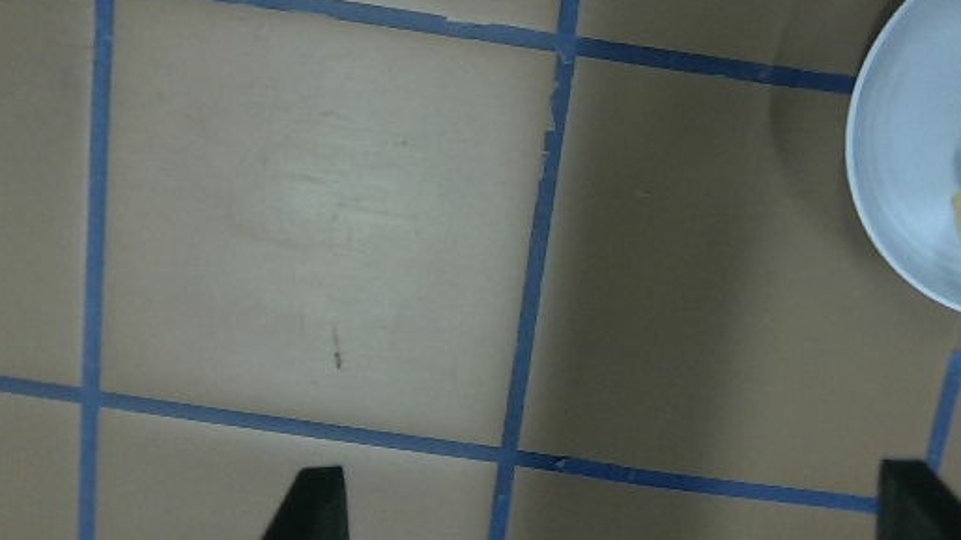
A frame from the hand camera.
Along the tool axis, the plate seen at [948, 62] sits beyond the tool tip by 11.8 inches.
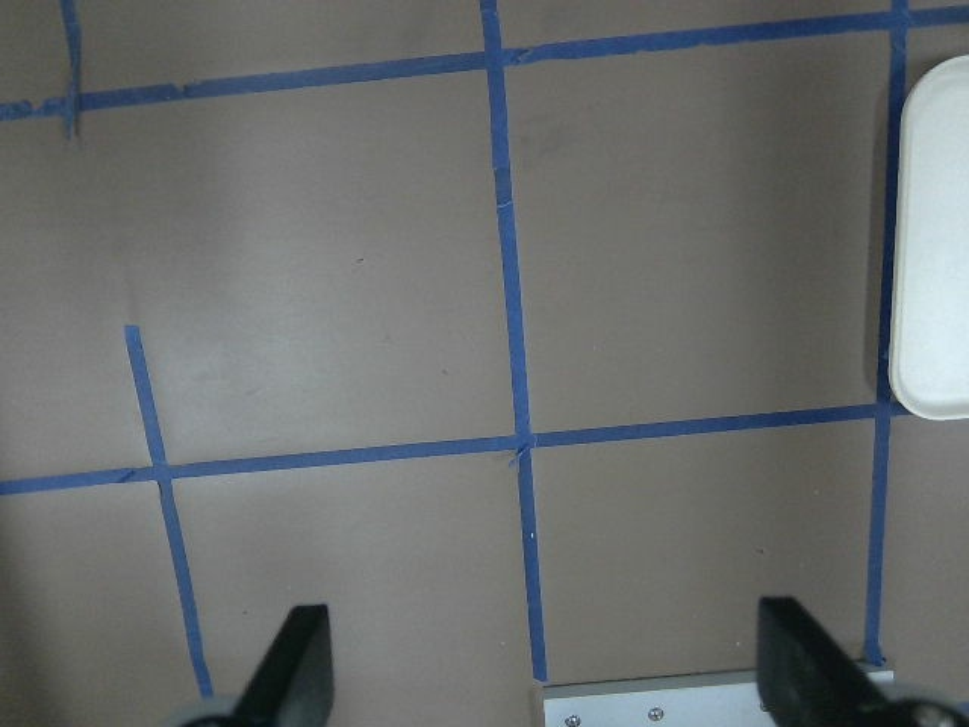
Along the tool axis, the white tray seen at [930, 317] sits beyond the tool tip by 11.7 inches.
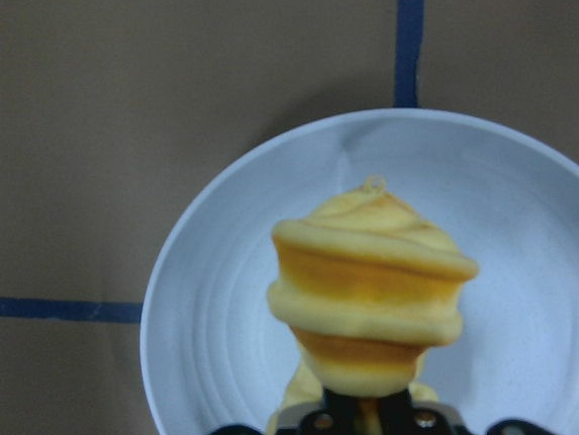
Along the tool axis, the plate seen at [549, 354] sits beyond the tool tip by 1.3 inches.
